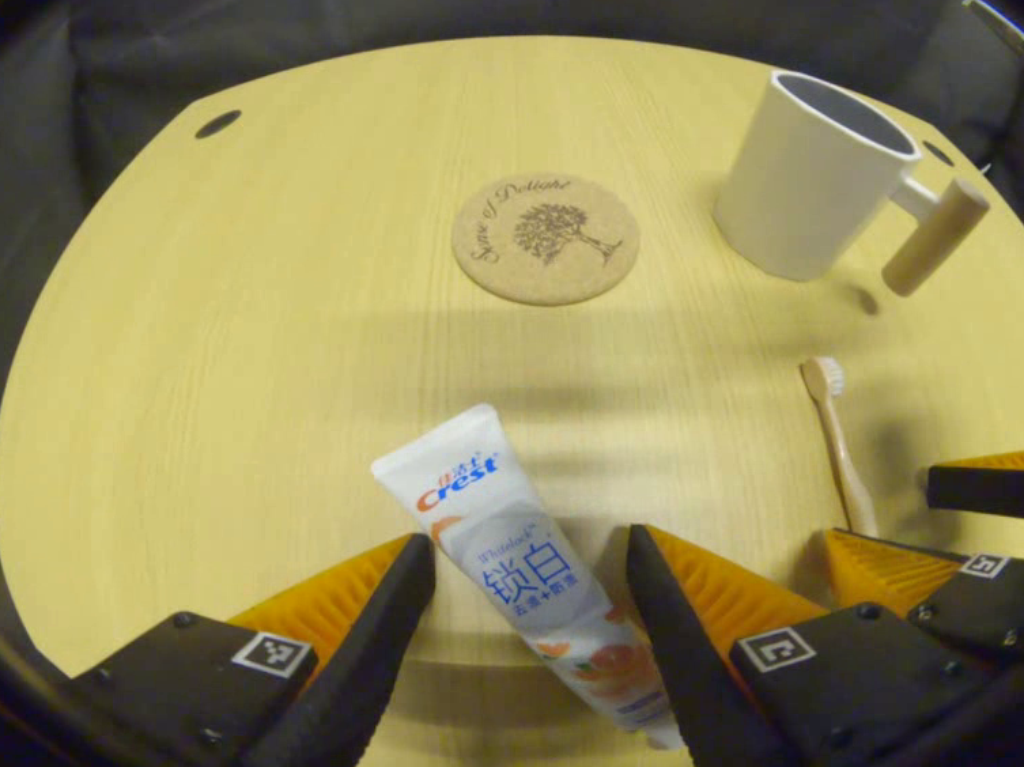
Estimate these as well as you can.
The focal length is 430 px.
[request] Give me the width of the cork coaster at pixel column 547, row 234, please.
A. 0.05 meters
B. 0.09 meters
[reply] B. 0.09 meters
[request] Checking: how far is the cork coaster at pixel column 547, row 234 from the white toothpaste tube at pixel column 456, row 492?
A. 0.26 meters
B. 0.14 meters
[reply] B. 0.14 meters
